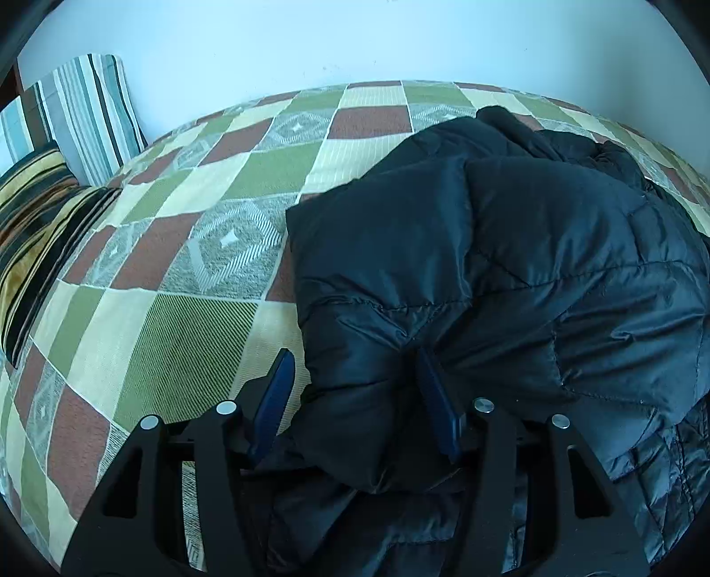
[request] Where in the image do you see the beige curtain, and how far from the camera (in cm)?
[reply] I don't see a beige curtain.
